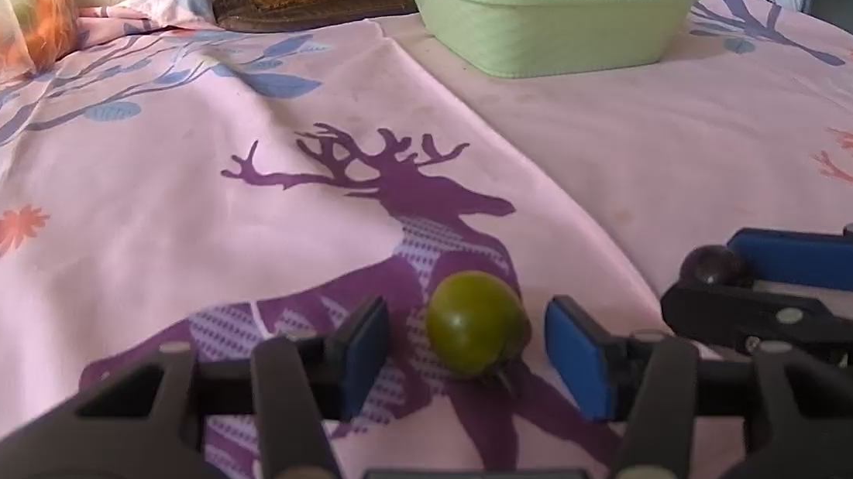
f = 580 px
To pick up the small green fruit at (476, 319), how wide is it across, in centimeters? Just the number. 2.6
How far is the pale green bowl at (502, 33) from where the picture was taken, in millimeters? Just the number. 304
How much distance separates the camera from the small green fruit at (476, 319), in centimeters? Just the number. 14.3
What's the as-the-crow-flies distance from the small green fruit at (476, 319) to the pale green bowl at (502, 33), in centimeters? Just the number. 19.7
